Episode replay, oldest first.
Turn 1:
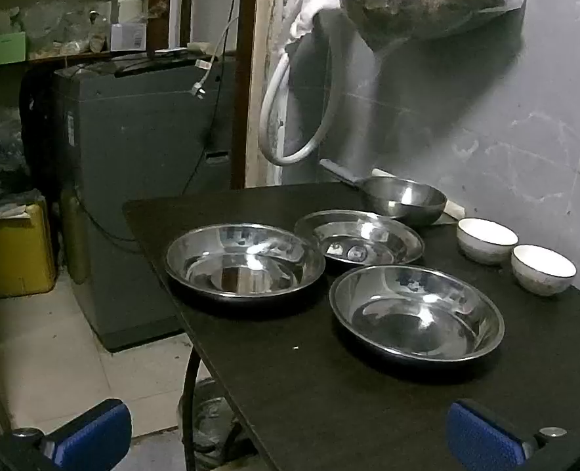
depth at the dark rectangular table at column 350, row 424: 0.334 m
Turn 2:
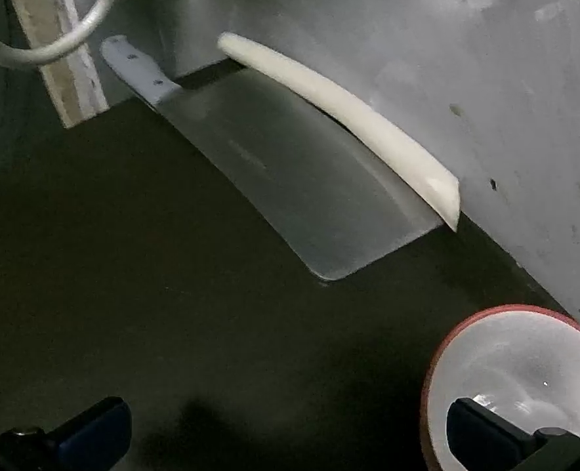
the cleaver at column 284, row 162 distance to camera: 0.277 m
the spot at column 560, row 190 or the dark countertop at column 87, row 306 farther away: the dark countertop at column 87, row 306
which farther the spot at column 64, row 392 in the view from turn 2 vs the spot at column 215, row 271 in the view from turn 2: the spot at column 215, row 271 in the view from turn 2
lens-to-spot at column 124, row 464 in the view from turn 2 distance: 0.178 m
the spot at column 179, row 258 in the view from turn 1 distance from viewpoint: 0.509 m
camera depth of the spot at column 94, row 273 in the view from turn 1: 1.367 m
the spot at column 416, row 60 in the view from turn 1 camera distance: 0.795 m
